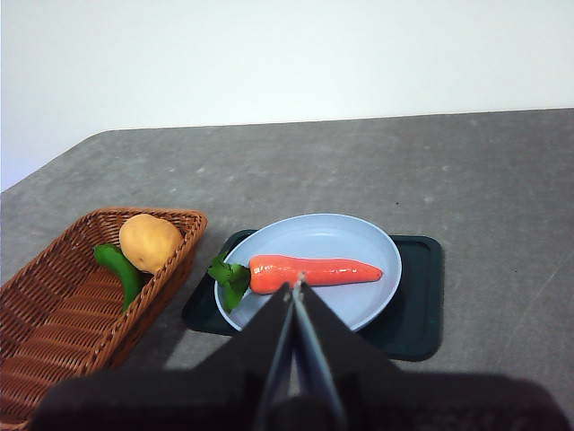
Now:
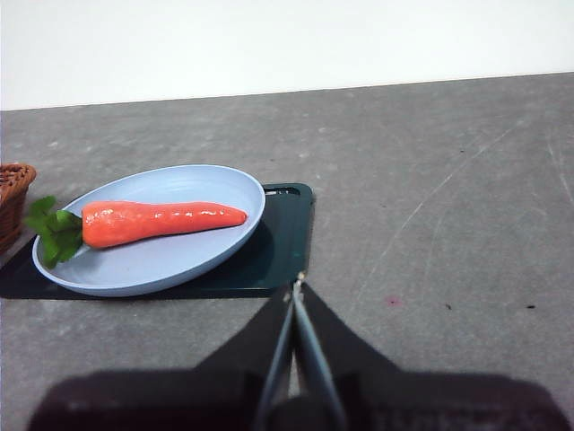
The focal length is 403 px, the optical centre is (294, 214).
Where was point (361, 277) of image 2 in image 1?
[496, 351]
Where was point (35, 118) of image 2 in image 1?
[179, 138]
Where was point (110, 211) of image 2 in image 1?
[272, 266]
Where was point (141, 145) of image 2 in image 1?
[274, 176]
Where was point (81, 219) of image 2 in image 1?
[248, 270]
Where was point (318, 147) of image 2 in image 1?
[443, 191]
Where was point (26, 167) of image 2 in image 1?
[199, 215]
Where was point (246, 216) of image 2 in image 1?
[381, 274]
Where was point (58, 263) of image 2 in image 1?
[233, 306]
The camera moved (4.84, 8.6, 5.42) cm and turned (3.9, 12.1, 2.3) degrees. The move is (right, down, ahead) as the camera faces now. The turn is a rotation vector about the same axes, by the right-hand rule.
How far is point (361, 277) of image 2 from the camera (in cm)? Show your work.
Same point in image 1: (496, 351)
Lens distortion: small
Corrected for the turn = (496, 351) rotated by (-3.9, -12.1, -2.3) degrees = (407, 364)
Shift in y = 364 - 277 = 87 px
Pixels from centre = 364 - 214 = 150 px
Depth = (focal length * move down - pixels from centre * move ahead) / shift = (403 * 8.6 - 150 * 5.42) / 87 = (3465.8 - 813) / 87 = 2652.8 / 87 = 30.5 cm
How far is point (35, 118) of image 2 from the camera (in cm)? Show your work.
Same point in image 1: (179, 138)
Lens distortion: small
Corrected for the turn = (179, 138) rotated by (-3.9, -12.1, -2.3) degrees = (79, 168)
Shift in y = 168 - 118 = 50 px
Pixels from centre = 168 - 214 = -46 px
Depth = (focal length * move down - pixels from centre * move ahead) / shift = (403 * 8.6 - (-46) * 5.42) / 50 = (3465.8 - (-249.32)) / 50 = 3715.12 / 50 = 74.3 cm
